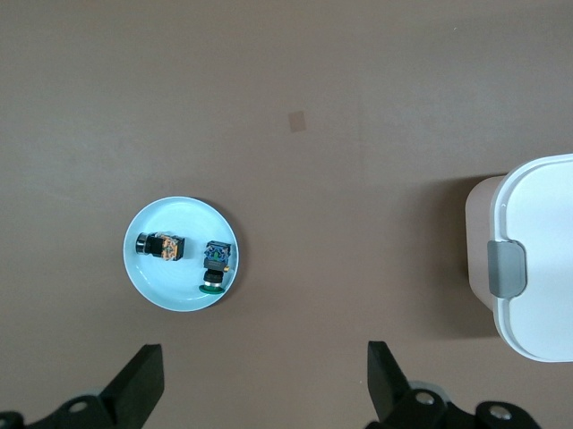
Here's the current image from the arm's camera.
<question>What's the along-axis gap between the gripper tips and the switch @ <159, 246>?</question>
<answer>approximately 36.4 centimetres</answer>
<question>What direction, left or right, puts the gripper in line with the switch @ <159, 246>?</question>
<answer>left</answer>
